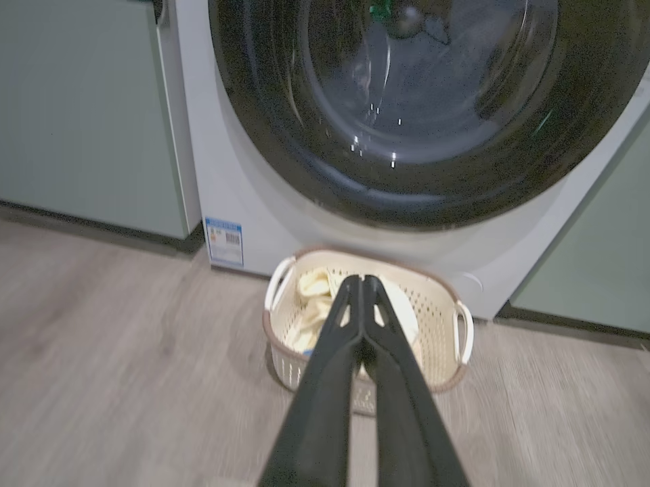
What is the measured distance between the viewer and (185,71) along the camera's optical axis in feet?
1.493

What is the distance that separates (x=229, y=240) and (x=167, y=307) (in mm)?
173

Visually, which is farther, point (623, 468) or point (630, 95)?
point (623, 468)

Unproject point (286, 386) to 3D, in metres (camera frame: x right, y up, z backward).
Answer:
(-0.062, -0.233, -0.550)

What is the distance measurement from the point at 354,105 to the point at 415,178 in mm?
134

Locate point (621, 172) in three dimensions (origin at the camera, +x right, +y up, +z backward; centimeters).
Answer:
(41.3, 9.9, -40.6)

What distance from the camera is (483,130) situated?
0.422 meters

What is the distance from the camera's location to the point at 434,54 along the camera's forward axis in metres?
0.391

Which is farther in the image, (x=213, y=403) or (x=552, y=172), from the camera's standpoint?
(x=213, y=403)

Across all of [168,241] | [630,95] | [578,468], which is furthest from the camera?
[168,241]

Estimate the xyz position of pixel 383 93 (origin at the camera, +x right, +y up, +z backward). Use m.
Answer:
(0.079, 0.204, -0.438)

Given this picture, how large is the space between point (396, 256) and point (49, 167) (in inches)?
24.82

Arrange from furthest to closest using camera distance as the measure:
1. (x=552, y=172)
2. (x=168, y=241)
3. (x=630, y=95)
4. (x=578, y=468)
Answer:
(x=168, y=241) → (x=578, y=468) → (x=552, y=172) → (x=630, y=95)

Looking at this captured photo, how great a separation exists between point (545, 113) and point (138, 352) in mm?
701

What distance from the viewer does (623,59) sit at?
0.974ft

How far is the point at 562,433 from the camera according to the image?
1.711 feet

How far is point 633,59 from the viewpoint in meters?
0.293

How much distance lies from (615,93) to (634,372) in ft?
2.137

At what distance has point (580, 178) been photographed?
1.397 feet

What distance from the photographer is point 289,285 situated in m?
0.558

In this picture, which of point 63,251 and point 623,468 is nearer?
point 623,468

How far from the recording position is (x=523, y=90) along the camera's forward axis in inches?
14.50

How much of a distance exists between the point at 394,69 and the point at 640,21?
26.3cm
